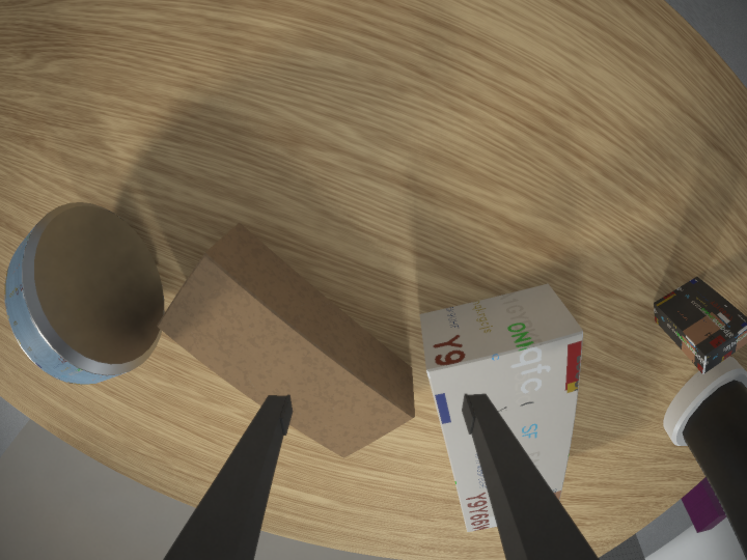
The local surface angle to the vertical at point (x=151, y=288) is 0 deg.
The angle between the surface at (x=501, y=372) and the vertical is 90 deg.
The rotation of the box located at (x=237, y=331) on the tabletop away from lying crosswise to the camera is 45 deg.
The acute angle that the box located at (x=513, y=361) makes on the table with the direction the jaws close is 74 deg.
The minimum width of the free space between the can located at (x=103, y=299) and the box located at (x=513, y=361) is 129 millimetres.
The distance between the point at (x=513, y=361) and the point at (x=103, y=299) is 181 millimetres.
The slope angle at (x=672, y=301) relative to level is 90 deg.
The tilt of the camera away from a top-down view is 27 deg.
